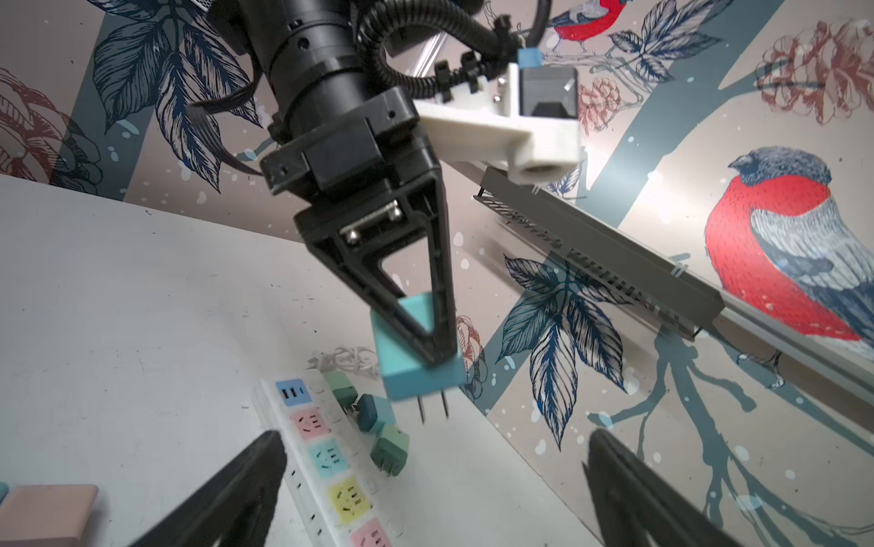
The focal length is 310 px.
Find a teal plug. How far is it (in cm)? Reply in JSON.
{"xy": [338, 382], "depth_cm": 41.8}
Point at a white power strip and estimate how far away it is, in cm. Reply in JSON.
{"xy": [335, 481], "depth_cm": 29.6}
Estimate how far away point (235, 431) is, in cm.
31.2
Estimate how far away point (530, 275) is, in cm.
67.2
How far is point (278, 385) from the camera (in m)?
0.350
